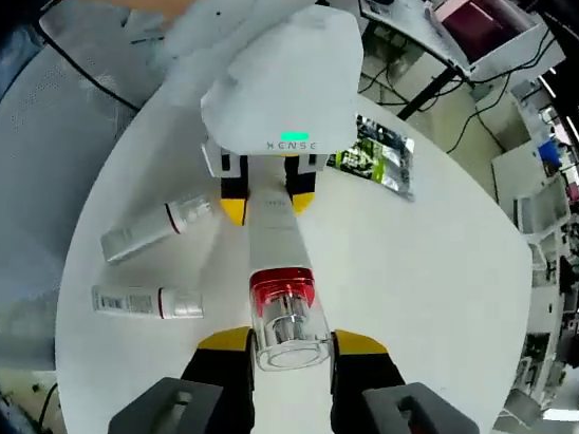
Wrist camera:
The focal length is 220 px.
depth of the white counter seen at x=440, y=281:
0.276m
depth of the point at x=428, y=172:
0.323m
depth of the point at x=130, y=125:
0.219m
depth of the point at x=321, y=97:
0.065m
